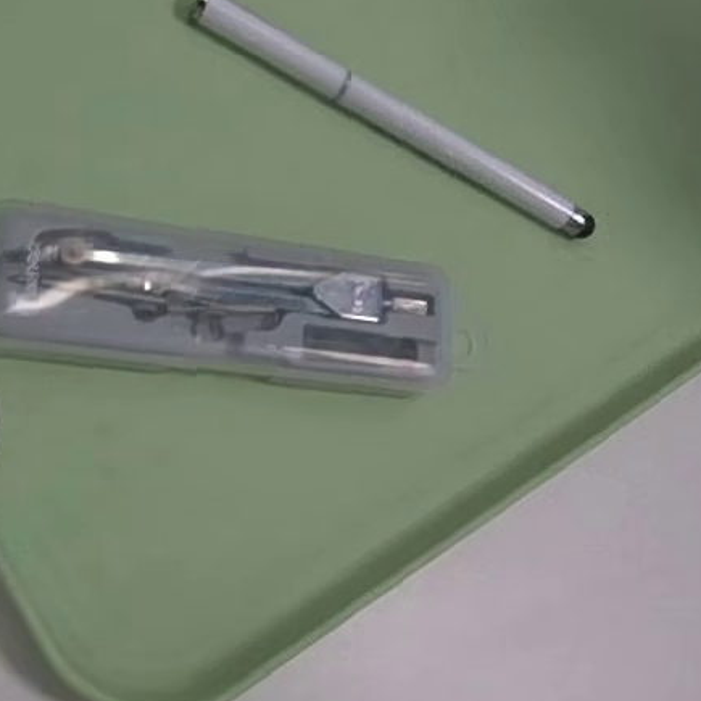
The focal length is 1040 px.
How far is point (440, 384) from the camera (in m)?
0.286
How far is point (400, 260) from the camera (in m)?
0.285
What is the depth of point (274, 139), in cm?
29.0
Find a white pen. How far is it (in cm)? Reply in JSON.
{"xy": [224, 20], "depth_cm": 28.2}
